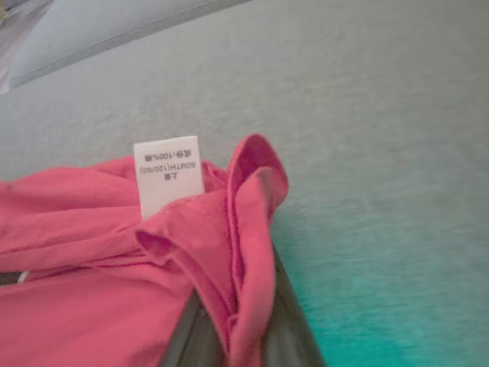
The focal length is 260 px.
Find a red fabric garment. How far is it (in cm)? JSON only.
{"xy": [33, 297], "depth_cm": 12.0}
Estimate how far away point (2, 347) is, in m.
0.111
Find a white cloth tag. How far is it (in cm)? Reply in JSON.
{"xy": [169, 175], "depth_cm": 10.6}
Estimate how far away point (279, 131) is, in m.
0.149
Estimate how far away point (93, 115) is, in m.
0.204
